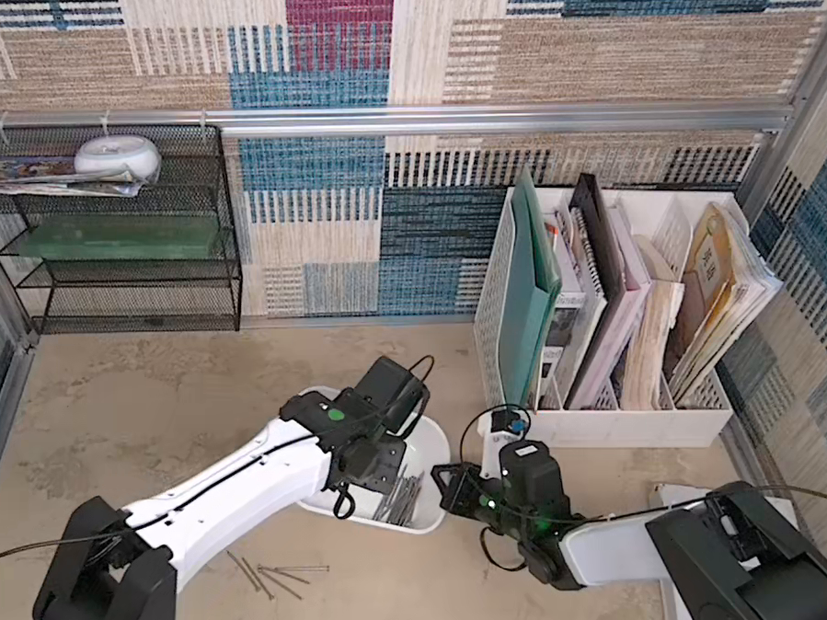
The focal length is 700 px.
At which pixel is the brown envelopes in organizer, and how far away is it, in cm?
(729, 285), 90.7 cm
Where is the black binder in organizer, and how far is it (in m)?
(587, 202), 0.943 m
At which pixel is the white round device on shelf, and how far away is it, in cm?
(132, 155), 89.9 cm
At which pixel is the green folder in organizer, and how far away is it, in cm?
(530, 290), 83.5 cm
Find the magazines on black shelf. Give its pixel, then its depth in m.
(120, 168), 0.804 m
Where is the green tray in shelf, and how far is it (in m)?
(125, 239), 0.963 m
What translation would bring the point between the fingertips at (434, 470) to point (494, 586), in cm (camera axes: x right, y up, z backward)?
7.1, -14.7, 5.6
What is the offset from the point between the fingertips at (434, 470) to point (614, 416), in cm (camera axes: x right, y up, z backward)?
25.9, 7.6, -1.3
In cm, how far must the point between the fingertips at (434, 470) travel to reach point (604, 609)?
28.2
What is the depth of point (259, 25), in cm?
86.7
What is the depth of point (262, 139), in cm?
99.9
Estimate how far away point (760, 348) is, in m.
1.08
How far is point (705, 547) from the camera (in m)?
0.53
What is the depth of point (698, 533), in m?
0.54
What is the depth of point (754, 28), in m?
0.89
